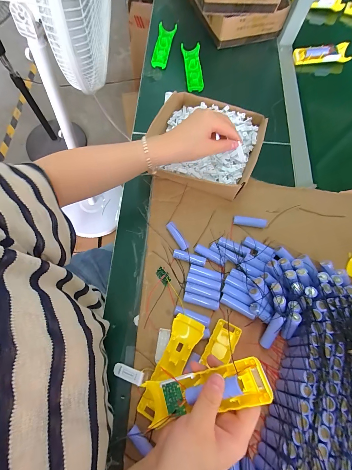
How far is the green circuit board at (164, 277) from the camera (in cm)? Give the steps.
Edge pixels: (157, 269), (169, 283)
Physical size ≈ 3.7 cm
Size in pixels = sqrt((169 - 157)^2 + (283 - 269)^2) = 18 px
Focal length ≈ 230 px
Distance from the camera = focal length * physical size / size in pixels = 230 * 3.7 / 18 = 47.3 cm
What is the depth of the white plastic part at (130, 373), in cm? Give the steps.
Edge pixels: (113, 367), (143, 381)
Physical size ≈ 5.6 cm
Size in pixels = sqrt((143 - 113)^2 + (381 - 367)^2) = 33 px
Distance from the camera = focal length * physical size / size in pixels = 230 * 5.6 / 33 = 39.0 cm
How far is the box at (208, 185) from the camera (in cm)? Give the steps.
Edge pixels: (149, 126), (257, 161)
Physical size ≈ 26.0 cm
Size in pixels = sqrt((257 - 149)^2 + (161 - 126)^2) = 114 px
Distance from the camera = focal length * physical size / size in pixels = 230 * 26.0 / 114 = 52.5 cm
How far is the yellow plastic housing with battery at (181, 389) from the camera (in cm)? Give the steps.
Edge pixels: (149, 403), (266, 377)
Physical size ≈ 13.8 cm
Size in pixels = sqrt((266 - 149)^2 + (403 - 377)^2) = 120 px
Distance from the camera = focal length * physical size / size in pixels = 230 * 13.8 / 120 = 26.4 cm
